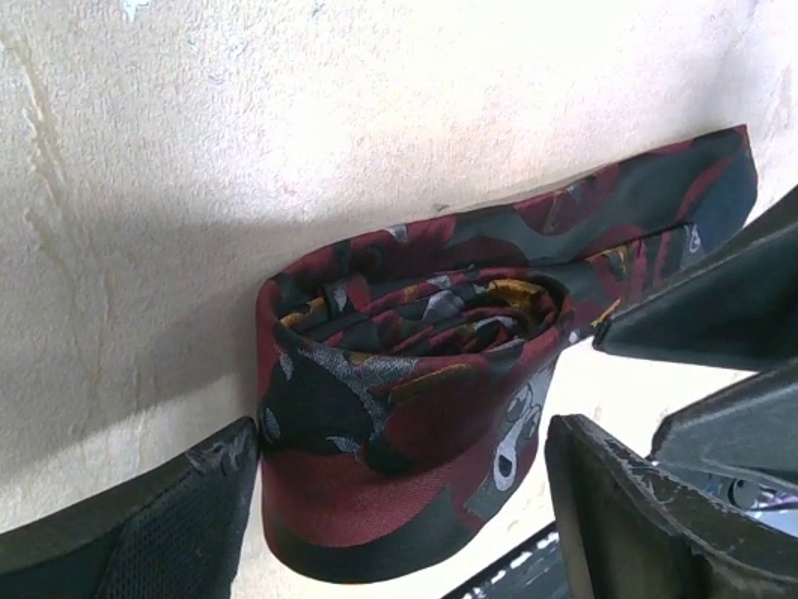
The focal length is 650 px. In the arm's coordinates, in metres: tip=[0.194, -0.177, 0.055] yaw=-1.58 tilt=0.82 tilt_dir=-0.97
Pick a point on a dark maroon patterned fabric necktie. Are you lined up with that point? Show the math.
Dark maroon patterned fabric necktie: pixel (423, 318)
Where the gripper would land if lowered vertically: (415, 430)
Error right in the picture ≈ 0.027 m
Error up in the picture ≈ 0.010 m
Picture right, in the arm's axes = (cos(yaw), sin(yaw)) = (cos(-1.58), sin(-1.58)) = (-0.009, -1.000)
Picture up, in the arm's axes = (-sin(yaw), cos(yaw)) = (1.000, -0.009)
Move = error right * picture right + error up * picture up = 0.027 * (-0.009, -1.000) + 0.010 * (1.000, -0.009) = (0.010, -0.027) m
Goal = tip + move = (0.194, -0.177) + (0.010, -0.027) = (0.204, -0.204) m
Length of the move = sqrt(0.010^2 + (-0.027)^2) = 0.029 m
Lined up (within 0.02 m)? 0.029 >= 0.02, so no
